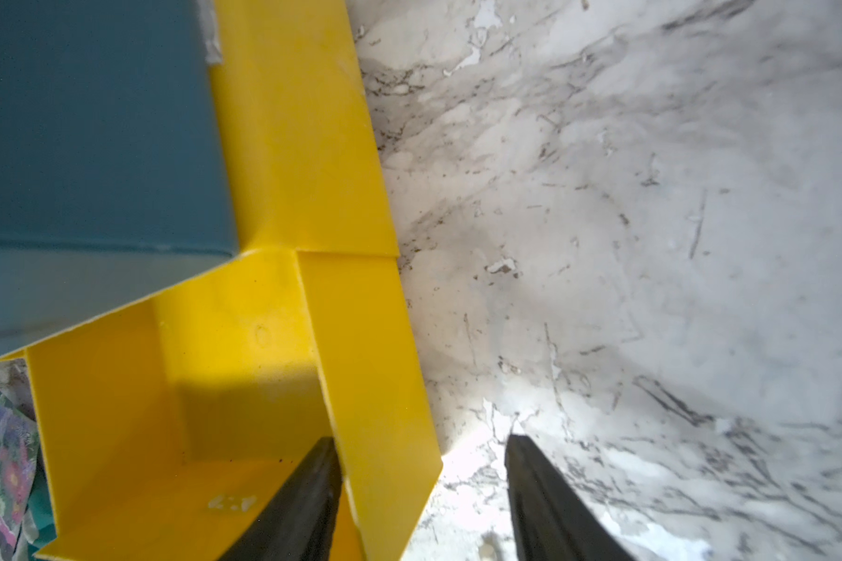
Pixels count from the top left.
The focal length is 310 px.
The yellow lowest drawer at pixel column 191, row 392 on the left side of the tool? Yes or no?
yes
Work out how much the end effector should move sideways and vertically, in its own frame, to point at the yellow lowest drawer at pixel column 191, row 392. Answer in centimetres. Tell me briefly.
Move the gripper 14cm to the left and 6cm down.
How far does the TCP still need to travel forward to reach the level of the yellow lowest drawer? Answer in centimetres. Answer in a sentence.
The remaining forward travel before the fingers are even with the yellow lowest drawer is 8cm.
